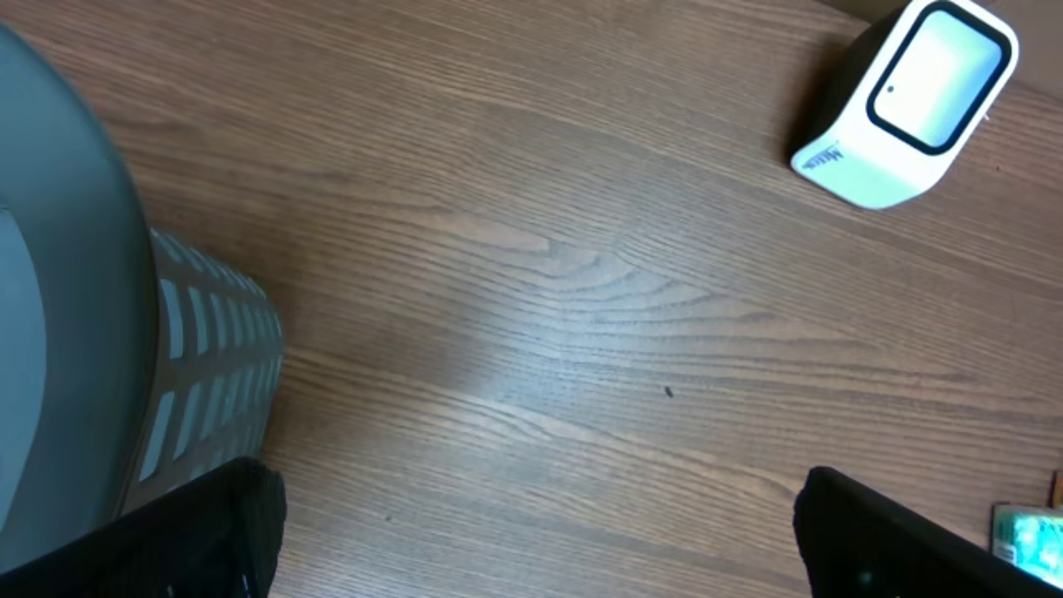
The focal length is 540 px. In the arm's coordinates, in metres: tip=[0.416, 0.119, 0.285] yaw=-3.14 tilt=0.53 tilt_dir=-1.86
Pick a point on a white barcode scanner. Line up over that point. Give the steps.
White barcode scanner: at (927, 67)
Spot straight below the gripper: (463, 367)
Gap right in the picture ≈ 0.301 m
Gap up in the picture ≈ 0.206 m
Picture right, in the arm's axes = (cos(yaw), sin(yaw)) = (cos(-3.14), sin(-3.14)) = (-1.000, -0.002)
Picture up, in the arm's axes = (-sin(yaw), cos(yaw)) = (0.002, -1.000)
Move = gap right × picture right + gap up × picture up = 0.301 × (-1.000, -0.002) + 0.206 × (0.002, -1.000) = (-0.301, -0.207) m
Target = tip + move = (0.416, 0.119) + (-0.301, -0.207) = (0.115, -0.088) m
Length of the move = √((-0.301)² + (-0.207)²) = 0.365 m
Lined up before moving (within 0.02 m)? 0.365 ≥ 0.02, so no
